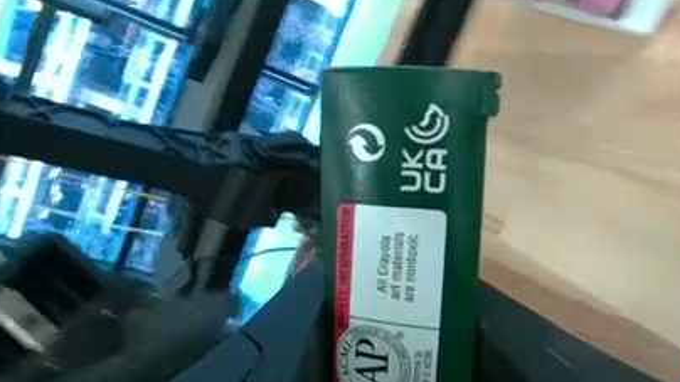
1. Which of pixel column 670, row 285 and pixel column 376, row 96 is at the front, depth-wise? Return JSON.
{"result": "pixel column 376, row 96"}
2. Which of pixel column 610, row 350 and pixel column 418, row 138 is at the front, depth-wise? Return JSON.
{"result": "pixel column 418, row 138"}
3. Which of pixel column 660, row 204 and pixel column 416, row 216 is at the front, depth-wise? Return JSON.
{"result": "pixel column 416, row 216"}
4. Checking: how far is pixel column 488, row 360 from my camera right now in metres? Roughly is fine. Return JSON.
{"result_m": 0.07}
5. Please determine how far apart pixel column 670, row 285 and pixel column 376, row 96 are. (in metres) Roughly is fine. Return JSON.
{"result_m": 0.25}
